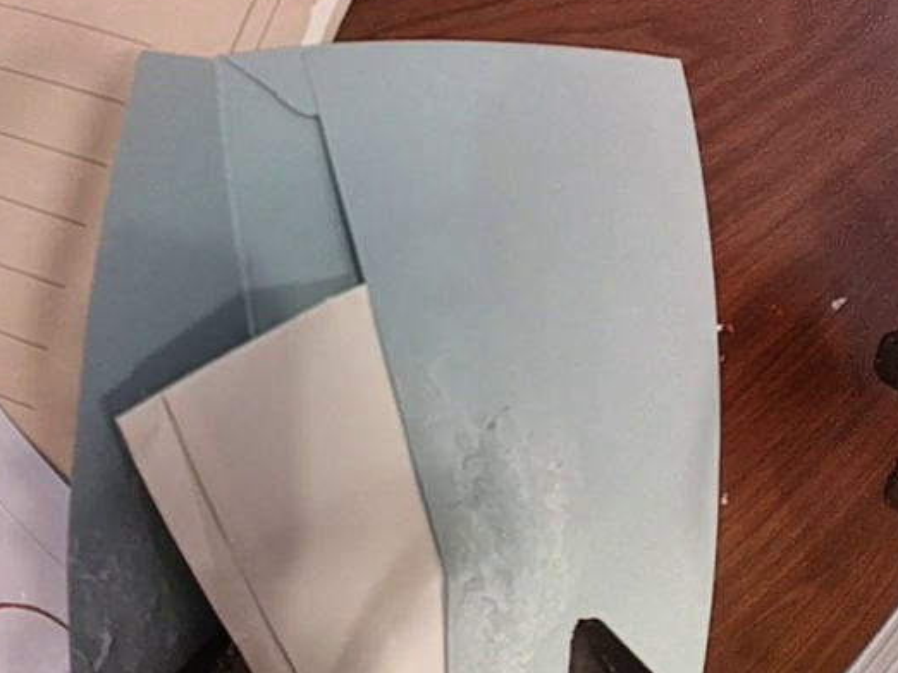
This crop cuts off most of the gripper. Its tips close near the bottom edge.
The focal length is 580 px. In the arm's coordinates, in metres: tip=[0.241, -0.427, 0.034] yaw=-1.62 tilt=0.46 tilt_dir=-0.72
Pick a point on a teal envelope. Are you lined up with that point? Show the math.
Teal envelope: pixel (508, 190)
Where the gripper would land: (398, 617)
Offset right in the picture ≈ 0.025 m
Offset up in the picture ≈ 0.083 m
Picture right, in the arm's axes = (cos(yaw), sin(yaw)) = (cos(-1.62), sin(-1.62)) = (-0.049, -0.999)
Picture up, in the arm's axes = (-sin(yaw), cos(yaw)) = (0.999, -0.049)
Move = offset right * picture right + offset up * picture up = 0.025 * (-0.049, -0.999) + 0.083 * (0.999, -0.049) = (0.082, -0.029) m
New position = tip + move = (0.241, -0.427) + (0.082, -0.029) = (0.323, -0.456) m
Length of the move = sqrt(0.082^2 + (-0.029)^2) = 0.087 m
Lined up (within 0.02 m)? 0.087 >= 0.02, so no
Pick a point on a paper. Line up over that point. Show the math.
Paper: pixel (270, 456)
Where the gripper would land: (398, 617)
Offset right in the picture ≈ -0.023 m
Offset up in the picture ≈ 0.036 m
Picture right, in the arm's axes = (cos(yaw), sin(yaw)) = (cos(-1.62), sin(-1.62)) = (-0.049, -0.999)
Picture up, in the arm's axes = (-sin(yaw), cos(yaw)) = (0.999, -0.049)
Move = offset right * picture right + offset up * picture up = -0.023 * (-0.049, -0.999) + 0.036 * (0.999, -0.049) = (0.037, 0.021) m
New position = tip + move = (0.241, -0.427) + (0.037, 0.021) = (0.278, -0.406) m
Length of the move = sqrt(0.037^2 + 0.021^2) = 0.043 m
Lined up already (within 0.02 m)? 0.043 >= 0.02, so no
